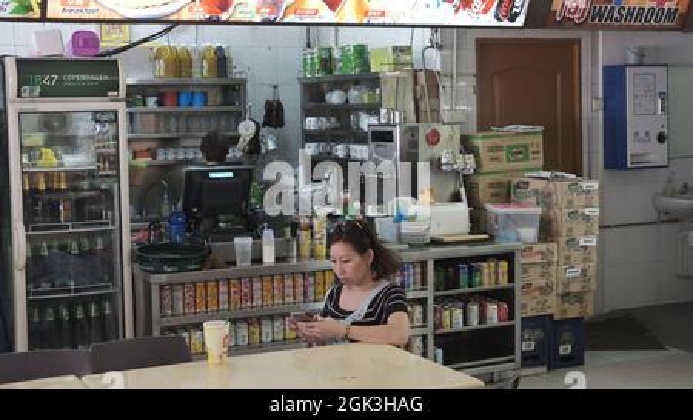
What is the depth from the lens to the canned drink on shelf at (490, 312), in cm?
707.8
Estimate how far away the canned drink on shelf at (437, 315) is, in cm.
689.5
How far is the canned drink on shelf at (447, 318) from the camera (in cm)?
693.4
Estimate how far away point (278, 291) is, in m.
6.418
